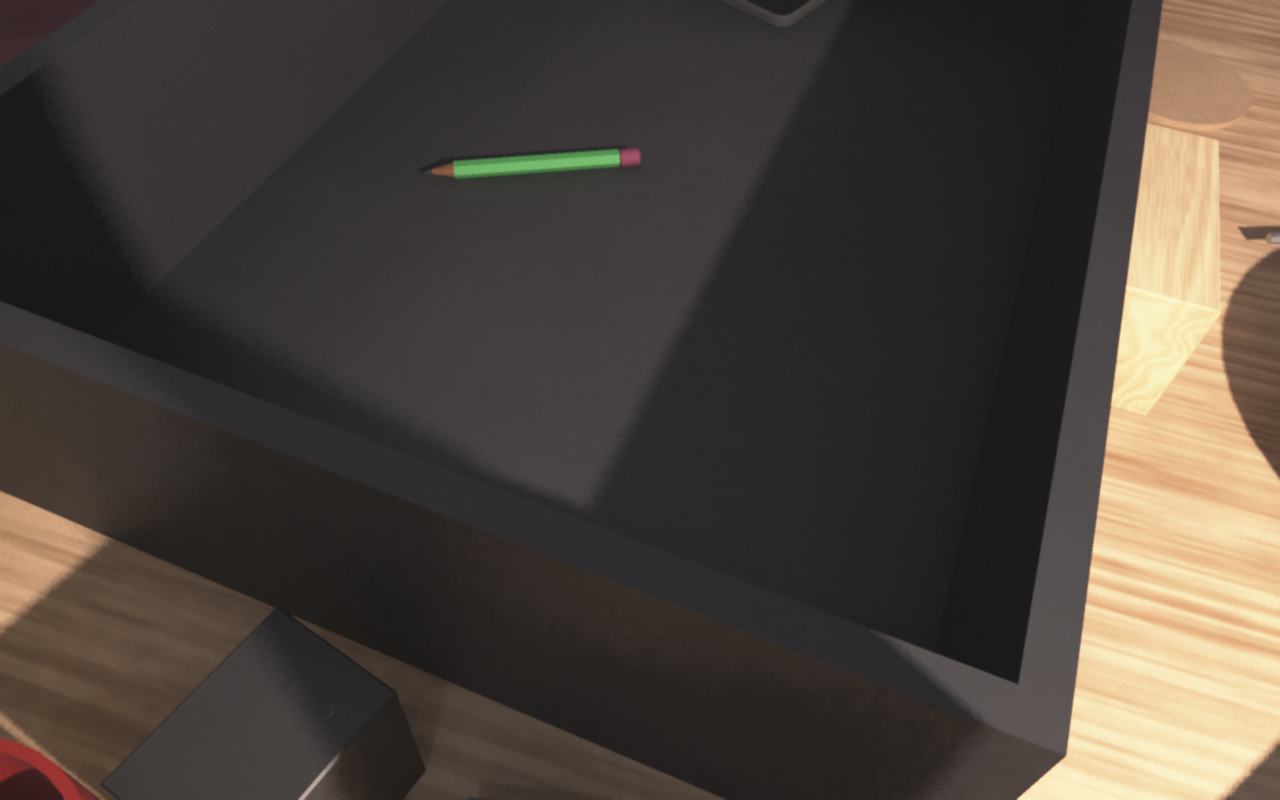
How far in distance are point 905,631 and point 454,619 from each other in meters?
0.169

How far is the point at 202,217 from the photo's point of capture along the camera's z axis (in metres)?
0.472

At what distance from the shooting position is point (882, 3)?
644mm

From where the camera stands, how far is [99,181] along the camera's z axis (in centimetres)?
40.7

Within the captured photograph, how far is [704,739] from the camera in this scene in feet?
0.972

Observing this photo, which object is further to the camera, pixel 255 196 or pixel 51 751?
pixel 255 196

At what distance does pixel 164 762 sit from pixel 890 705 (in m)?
0.189

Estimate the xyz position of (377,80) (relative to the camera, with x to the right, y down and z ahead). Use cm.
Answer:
(-15.1, -18.4, 56.6)

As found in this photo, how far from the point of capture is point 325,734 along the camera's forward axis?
0.266m

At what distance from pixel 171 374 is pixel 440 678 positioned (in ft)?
0.467

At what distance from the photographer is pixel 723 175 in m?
0.526

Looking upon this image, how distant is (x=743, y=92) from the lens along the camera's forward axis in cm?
57.5

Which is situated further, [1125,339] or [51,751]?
[1125,339]

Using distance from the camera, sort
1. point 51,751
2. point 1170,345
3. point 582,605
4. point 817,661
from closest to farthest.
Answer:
point 817,661 < point 582,605 < point 51,751 < point 1170,345

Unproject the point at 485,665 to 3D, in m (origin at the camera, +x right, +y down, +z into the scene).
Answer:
(-0.051, 0.087, 0.322)

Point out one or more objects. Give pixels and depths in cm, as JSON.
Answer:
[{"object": "pencil", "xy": [539, 163], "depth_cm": 51.5}]

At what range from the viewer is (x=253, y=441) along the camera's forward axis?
264 mm

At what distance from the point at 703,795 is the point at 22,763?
19.8 cm
